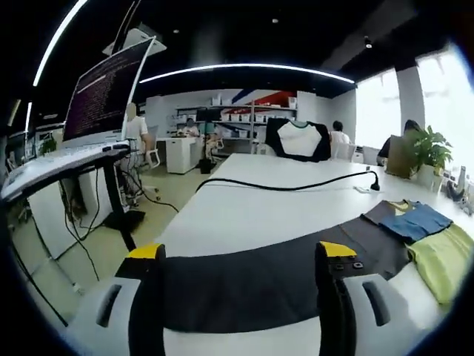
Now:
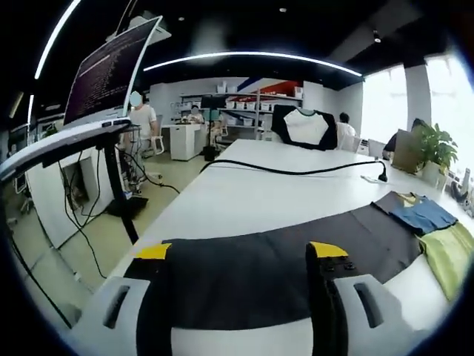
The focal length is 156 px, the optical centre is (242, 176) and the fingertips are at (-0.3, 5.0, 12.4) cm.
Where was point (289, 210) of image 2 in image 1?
[280, 227]
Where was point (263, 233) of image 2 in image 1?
[255, 250]
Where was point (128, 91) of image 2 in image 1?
[125, 115]
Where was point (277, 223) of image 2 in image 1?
[269, 241]
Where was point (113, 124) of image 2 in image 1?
[113, 149]
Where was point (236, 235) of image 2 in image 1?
[231, 252]
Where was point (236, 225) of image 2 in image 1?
[232, 242]
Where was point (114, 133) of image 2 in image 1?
[114, 157]
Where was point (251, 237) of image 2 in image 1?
[245, 253]
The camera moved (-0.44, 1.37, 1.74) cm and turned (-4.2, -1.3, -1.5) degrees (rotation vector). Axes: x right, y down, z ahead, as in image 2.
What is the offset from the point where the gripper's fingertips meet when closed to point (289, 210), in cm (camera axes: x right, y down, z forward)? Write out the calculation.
Same point in image 1: (280, 227)
Lens distortion: small
Corrected for the turn = (280, 227) rotated by (4.2, 1.3, 1.5) degrees = (282, 216)
Parallax in x = 282 − 289 = -7 px, too small to triangulate
Depth by eye ≈ 20.2 cm
Right of the camera ≈ 6.5 cm
Down from the camera ≈ 4.6 cm
Offset = (right, down, depth) − fingertips = (6.5, 4.6, 20.2) − (-0.3, 5.0, 12.4) = (6.8, -0.4, 7.8) cm
Between the fingers? no
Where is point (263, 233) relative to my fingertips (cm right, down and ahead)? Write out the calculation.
Same point in image 1: (255, 250)
Lens distortion: small
Corrected for the turn = (255, 250) rotated by (4.2, 1.3, 1.5) degrees = (256, 237)
Parallax in x = 256 − 263 = -7 px, too small to triangulate
Depth by eye ≈ 15.4 cm
Right of the camera ≈ 2.2 cm
Down from the camera ≈ 6.0 cm
Offset = (right, down, depth) − fingertips = (2.2, 6.0, 15.4) − (-0.3, 5.0, 12.4) = (2.5, 1.0, 3.0) cm
Between the fingers? no
